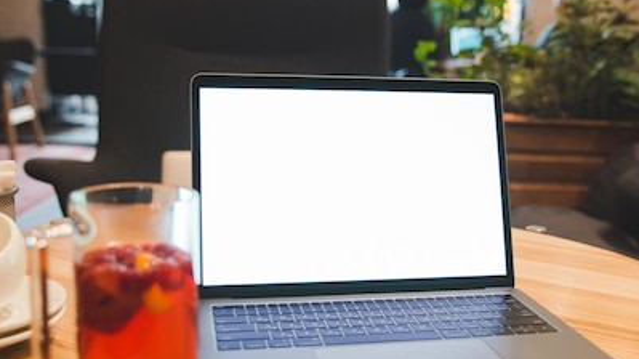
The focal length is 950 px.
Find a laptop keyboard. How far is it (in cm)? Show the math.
Position in the image: (372, 321)
Endpoints: (215, 327), (554, 327)
Size in the image = 554 - 215 = 339 px
Actual size ~ 26.1 cm
Distance from the camera = focal length * actual size / size in the image = 950 * 26.1 / 339 = 73.1 cm
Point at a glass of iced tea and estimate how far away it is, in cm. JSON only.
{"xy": [133, 311], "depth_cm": 54.8}
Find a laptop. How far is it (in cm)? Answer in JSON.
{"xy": [364, 250], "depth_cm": 79.1}
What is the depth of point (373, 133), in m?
0.81
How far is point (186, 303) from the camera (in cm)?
56.3
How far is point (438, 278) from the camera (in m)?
0.80
